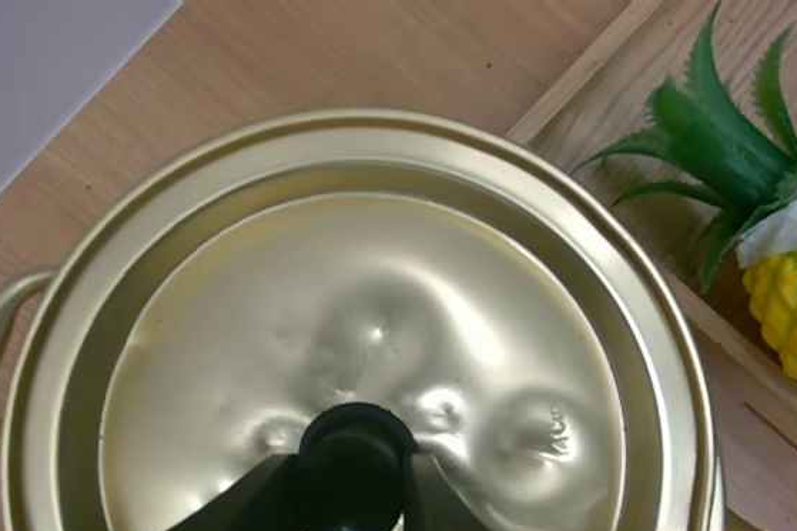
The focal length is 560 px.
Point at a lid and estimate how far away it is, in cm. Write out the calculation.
Location: (394, 260)
Edge pixels: (32, 333), (704, 394)
Size in the image = √((704 - 32)² + (394 - 333)²) = 675 px
True size ≈ 16.2 cm
Depth = focal length · true size / size in the image = 560 · 16.2 / 675 = 13.4 cm
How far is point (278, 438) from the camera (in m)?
0.141
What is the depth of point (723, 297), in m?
0.205
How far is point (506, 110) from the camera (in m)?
0.222
